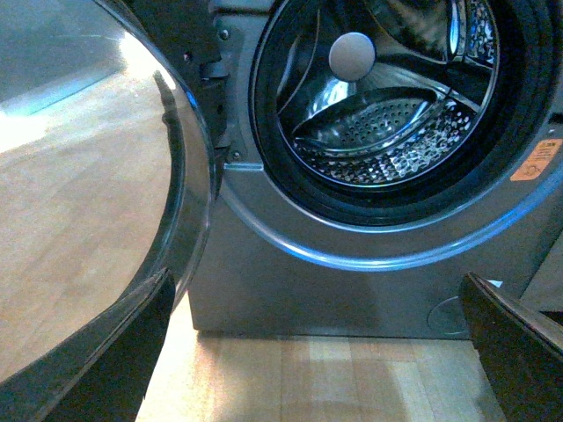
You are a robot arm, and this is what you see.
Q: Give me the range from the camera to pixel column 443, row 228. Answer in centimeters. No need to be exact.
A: Around 54cm.
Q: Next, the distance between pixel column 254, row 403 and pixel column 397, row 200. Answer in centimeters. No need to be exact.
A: Looks like 41cm.
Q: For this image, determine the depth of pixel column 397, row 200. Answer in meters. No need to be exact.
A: Around 0.58m.
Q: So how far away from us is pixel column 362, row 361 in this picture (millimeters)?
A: I'd say 651mm.
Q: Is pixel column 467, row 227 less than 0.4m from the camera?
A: Nope.
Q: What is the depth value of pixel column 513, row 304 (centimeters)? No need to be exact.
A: I'd estimate 8cm.
